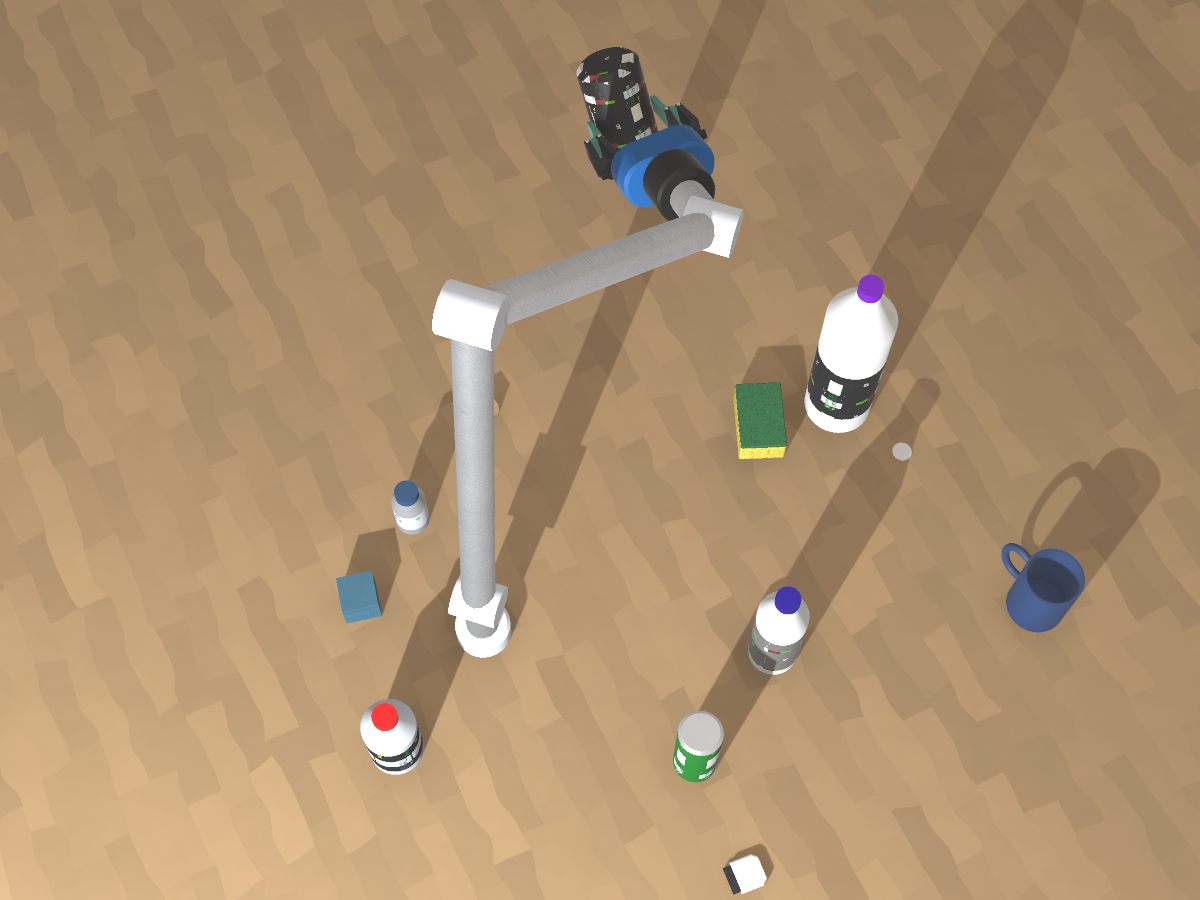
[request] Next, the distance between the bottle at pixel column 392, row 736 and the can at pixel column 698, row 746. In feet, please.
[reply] 1.2 feet
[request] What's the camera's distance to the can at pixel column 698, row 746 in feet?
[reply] 6.5 feet
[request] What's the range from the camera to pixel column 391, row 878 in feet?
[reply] 6.7 feet
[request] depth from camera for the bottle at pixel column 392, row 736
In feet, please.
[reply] 6.5 feet
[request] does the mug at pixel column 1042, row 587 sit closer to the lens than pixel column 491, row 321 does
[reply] no
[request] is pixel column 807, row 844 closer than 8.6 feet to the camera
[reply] yes
